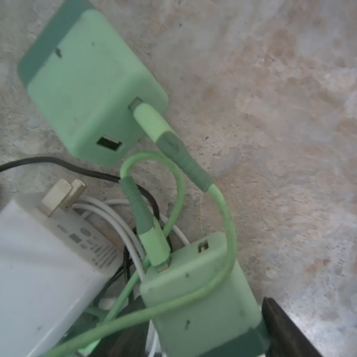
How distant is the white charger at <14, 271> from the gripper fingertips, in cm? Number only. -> 7.9
